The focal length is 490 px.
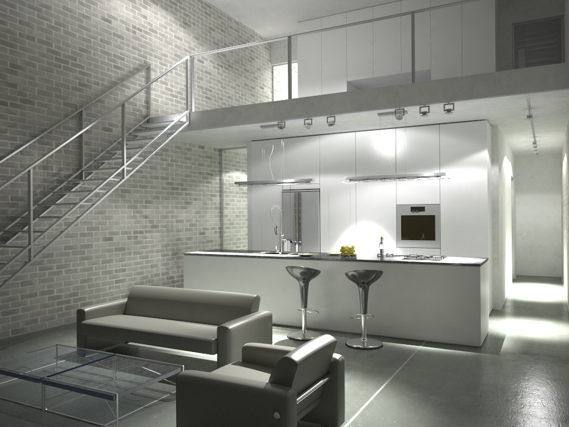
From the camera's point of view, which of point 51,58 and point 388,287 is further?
point 51,58

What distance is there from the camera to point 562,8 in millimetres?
9553

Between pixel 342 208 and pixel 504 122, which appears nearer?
pixel 504 122

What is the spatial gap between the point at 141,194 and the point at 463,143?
17.7 feet

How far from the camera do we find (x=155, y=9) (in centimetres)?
888

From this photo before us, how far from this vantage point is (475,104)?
6.49 m

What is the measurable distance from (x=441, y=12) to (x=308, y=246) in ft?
17.8

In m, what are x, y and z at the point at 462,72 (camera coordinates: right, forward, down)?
(3.49, 9.65, -2.77)

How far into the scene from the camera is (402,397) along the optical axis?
4.23 meters

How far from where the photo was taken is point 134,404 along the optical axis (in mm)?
4117

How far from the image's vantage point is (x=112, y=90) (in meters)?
7.98

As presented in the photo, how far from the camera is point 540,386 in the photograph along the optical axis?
14.6ft

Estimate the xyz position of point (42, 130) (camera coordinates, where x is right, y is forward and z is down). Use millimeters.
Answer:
(-3371, 6864, -1157)

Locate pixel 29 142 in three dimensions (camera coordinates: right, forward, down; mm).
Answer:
(-3420, 6616, -951)

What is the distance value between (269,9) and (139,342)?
26.5 ft

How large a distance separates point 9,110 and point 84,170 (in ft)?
4.26

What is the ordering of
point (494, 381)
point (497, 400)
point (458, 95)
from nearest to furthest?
point (497, 400)
point (494, 381)
point (458, 95)

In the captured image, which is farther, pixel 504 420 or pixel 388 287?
pixel 388 287

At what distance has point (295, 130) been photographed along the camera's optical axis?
27.4ft

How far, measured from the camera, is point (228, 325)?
183 inches

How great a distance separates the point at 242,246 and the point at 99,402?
6.25 metres

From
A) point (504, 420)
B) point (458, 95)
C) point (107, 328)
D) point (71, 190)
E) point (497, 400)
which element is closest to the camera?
point (504, 420)

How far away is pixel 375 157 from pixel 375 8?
407 cm
